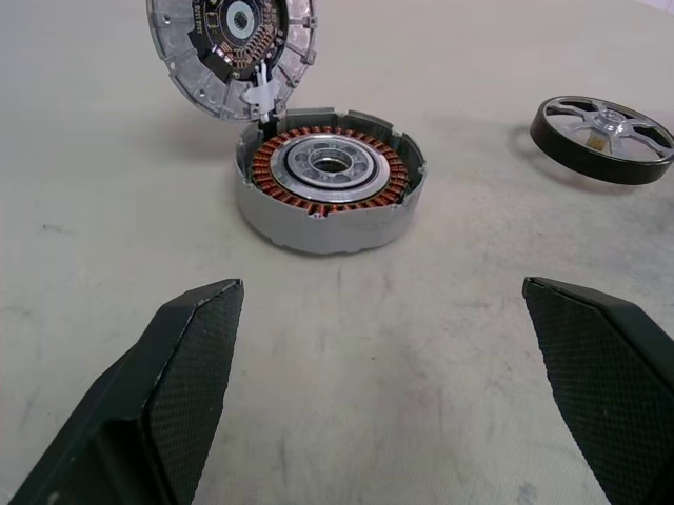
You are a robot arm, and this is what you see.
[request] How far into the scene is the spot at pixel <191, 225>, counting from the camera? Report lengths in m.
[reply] Approximately 0.176 meters.
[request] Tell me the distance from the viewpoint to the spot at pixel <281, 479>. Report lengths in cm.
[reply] Approximately 11.1 centimeters.
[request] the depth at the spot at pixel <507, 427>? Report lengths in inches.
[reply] Approximately 5.0 inches.
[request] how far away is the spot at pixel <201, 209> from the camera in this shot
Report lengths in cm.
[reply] Approximately 18.4 centimeters.
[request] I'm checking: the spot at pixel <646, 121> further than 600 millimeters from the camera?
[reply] No.
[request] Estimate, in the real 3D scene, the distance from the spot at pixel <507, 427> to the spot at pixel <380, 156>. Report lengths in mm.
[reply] Approximately 123 millimeters.
